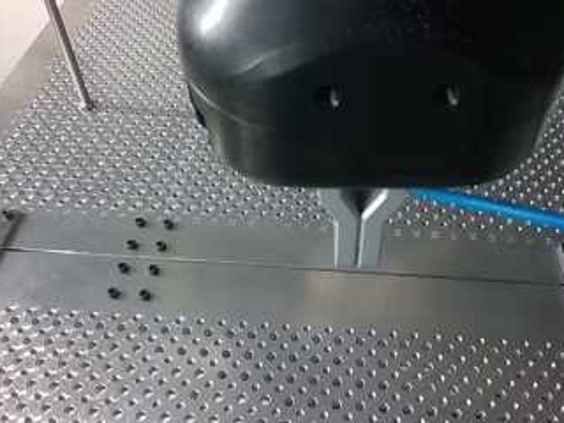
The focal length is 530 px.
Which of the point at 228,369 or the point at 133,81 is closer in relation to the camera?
the point at 228,369

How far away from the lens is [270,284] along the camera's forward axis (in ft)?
1.74

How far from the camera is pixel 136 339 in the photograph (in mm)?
494

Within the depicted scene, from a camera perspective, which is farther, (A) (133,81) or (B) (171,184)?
(A) (133,81)

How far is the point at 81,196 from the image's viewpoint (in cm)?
61.8

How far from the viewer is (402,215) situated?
58.6 centimetres

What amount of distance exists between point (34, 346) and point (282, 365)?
0.22m

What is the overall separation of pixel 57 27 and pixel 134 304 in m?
0.34

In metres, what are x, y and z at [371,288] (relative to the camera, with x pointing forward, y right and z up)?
(0.522, 0.088, -0.076)

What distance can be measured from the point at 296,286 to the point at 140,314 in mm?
150

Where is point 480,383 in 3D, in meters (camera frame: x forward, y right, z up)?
(0.452, 0.172, -0.149)

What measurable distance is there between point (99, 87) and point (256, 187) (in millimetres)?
291

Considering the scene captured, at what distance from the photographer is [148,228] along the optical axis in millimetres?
584

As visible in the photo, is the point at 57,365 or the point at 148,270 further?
the point at 148,270

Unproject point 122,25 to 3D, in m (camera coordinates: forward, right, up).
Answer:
(0.863, -0.246, 0.288)

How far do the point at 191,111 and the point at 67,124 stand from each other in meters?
0.15

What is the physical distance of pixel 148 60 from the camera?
0.80m

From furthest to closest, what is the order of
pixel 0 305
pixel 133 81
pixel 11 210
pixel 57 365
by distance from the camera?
pixel 133 81
pixel 11 210
pixel 0 305
pixel 57 365

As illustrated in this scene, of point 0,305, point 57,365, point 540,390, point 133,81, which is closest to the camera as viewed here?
point 540,390

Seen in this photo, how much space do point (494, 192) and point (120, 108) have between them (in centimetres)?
48.3

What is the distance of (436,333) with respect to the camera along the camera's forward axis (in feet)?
1.59

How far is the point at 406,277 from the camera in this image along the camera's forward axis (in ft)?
1.74

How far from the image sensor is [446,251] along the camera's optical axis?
550 millimetres
